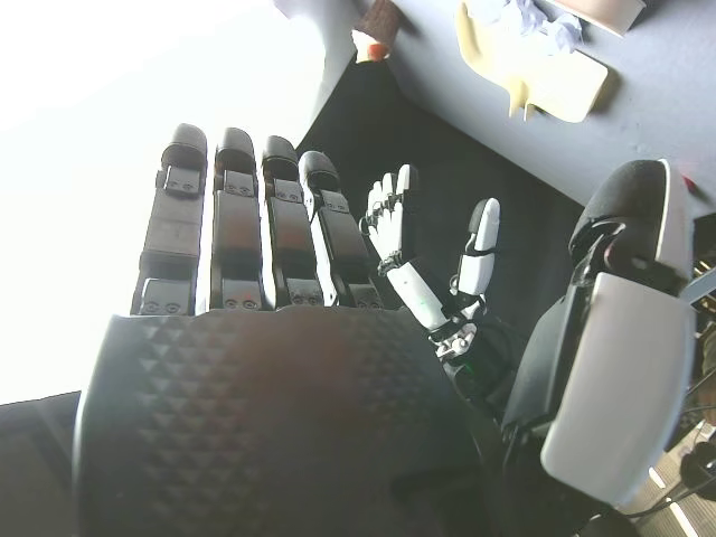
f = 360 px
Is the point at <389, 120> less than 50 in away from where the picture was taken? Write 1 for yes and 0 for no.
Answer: 1
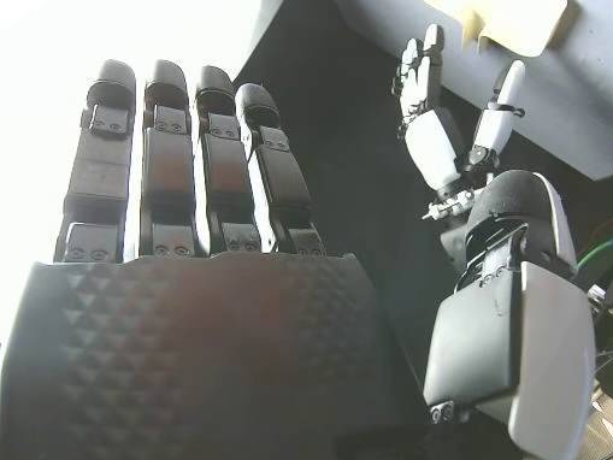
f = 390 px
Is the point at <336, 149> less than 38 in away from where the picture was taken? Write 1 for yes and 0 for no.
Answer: 1
